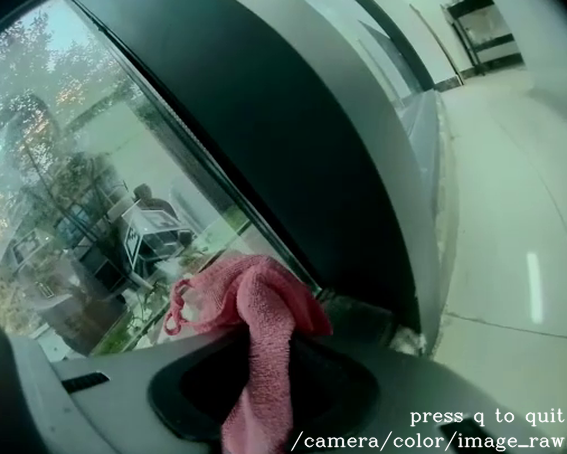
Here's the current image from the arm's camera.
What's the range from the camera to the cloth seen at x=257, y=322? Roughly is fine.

0.09 m

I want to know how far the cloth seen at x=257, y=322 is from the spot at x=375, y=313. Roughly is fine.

0.10 m

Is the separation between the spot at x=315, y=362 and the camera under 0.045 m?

no

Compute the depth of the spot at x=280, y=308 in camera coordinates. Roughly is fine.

0.10 m

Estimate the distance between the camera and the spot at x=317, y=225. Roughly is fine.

0.12 m

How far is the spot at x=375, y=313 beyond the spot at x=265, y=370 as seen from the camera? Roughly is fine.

0.04 m

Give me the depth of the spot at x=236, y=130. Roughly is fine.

0.10 m

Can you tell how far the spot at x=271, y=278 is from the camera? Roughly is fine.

0.10 m

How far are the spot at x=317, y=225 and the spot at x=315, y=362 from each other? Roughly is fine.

0.08 m

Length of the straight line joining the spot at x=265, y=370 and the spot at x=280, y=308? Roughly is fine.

0.04 m

